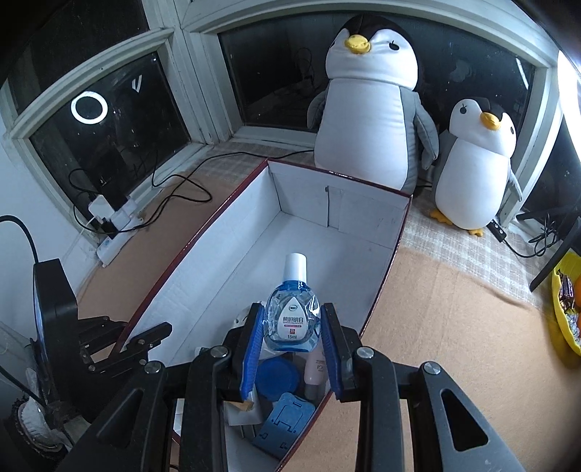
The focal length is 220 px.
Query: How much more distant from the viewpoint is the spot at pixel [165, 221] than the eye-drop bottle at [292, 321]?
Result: ~28.8 centimeters.
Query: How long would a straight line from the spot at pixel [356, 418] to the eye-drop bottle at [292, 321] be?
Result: ~17.4 centimeters.
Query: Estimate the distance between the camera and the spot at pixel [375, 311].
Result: ~25.1 centimeters.
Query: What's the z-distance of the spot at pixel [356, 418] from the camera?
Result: ~18.4 centimeters.
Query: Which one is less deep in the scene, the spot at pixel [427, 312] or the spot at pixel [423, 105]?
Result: The spot at pixel [427, 312].
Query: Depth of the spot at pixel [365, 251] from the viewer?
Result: ~29.7 centimeters.
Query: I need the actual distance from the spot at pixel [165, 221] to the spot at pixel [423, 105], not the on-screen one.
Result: ~53.4 centimeters.
